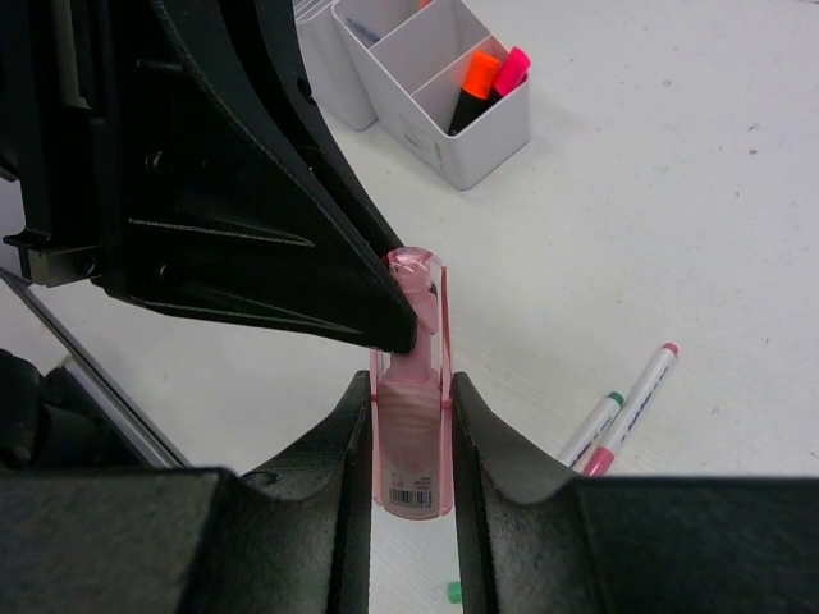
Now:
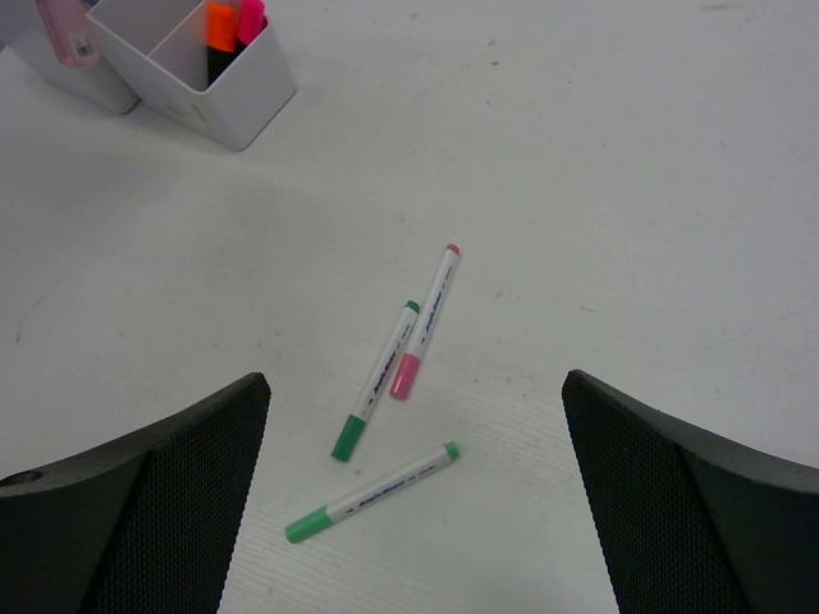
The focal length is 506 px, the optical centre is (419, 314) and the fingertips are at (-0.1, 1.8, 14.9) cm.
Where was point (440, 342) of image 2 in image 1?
[640, 444]
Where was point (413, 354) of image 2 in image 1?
[610, 451]
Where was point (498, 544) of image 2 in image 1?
out of view
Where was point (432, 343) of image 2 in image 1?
[631, 441]
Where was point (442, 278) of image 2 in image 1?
[655, 379]
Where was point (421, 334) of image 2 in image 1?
[622, 432]
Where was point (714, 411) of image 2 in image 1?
out of view
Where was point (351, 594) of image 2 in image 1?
out of view
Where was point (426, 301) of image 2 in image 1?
[634, 399]
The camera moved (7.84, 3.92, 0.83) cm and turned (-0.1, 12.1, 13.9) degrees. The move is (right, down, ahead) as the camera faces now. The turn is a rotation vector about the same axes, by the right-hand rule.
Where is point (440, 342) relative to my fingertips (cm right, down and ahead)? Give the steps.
Match in image 1: (640, 444)
Lens distortion: small
Corrected for the turn = (640, 444) rotated by (0.1, -12.1, -13.9) degrees = (545, 393)
Disparity in x = 545 - 440 = 105 px
Pixels from centre = 545 - 419 = 126 px
Depth = (focal length * move right - pixels from centre * move ahead) / disparity = (506 * 7.84 - 126 * 0.83) / 105 = (3967.04 - 104.58) / 105 = 3862.46 / 105 = 36.8 cm
Right of the camera = (x - centre x) * depth / focal length = (440 - 419) * 36.8 / 506 = 1.5 cm
Down from the camera = (y - centre y) * depth / focal length = (342 - 314) * 36.8 / 506 = 2.0 cm
Offset = (right, down, depth) - fingertips = (1.5, 2.0, 36.8) - (-0.1, 1.8, 14.9) = (1.6, 0.2, 21.9) cm
Between the fingers? no
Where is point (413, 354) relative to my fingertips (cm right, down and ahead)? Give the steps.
Match in image 1: (610, 451)
Lens distortion: small
Corrected for the turn = (610, 451) rotated by (0.1, -12.1, -13.9) degrees = (521, 407)
Disparity in x = 521 - 413 = 108 px
Pixels from centre = 521 - 419 = 102 px
Depth = (focal length * move right - pixels from centre * move ahead) / disparity = (506 * 7.84 - 102 * 0.83) / 108 = (3967.04 - 84.66) / 108 = 3882.38 / 108 = 35.9 cm
Right of the camera = (x - centre x) * depth / focal length = (413 - 419) * 35.9 / 506 = -0.4 cm
Down from the camera = (y - centre y) * depth / focal length = (354 - 314) * 35.9 / 506 = 2.8 cm
Offset = (right, down, depth) - fingertips = (-0.4, 2.8, 35.9) - (-0.1, 1.8, 14.9) = (-0.3, 1.0, 21.0) cm
Between the fingers? no
